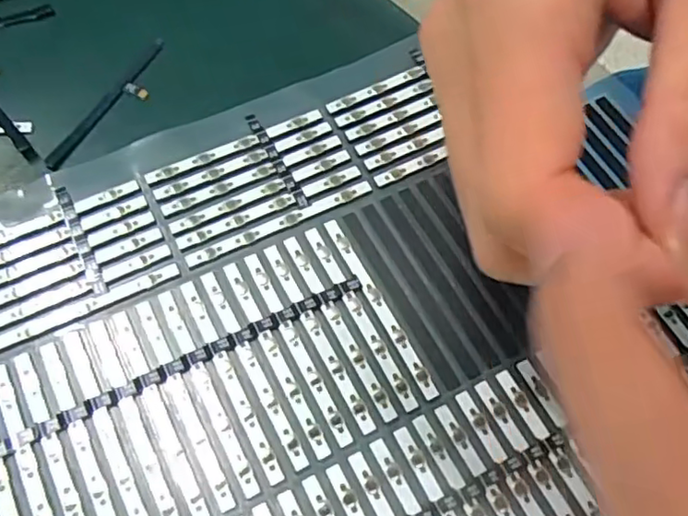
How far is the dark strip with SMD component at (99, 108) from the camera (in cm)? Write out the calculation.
Opposite edges: (163, 45), (47, 168)
Real size: about 5.7 cm
Apparent size = sqrt((163 - 47)^2 + (168 - 45)^2) = 169 px
Focal length: about 620 px
Distance = focal length * real size / apparent size = 620 * 5.7 / 169 = 20.9 cm
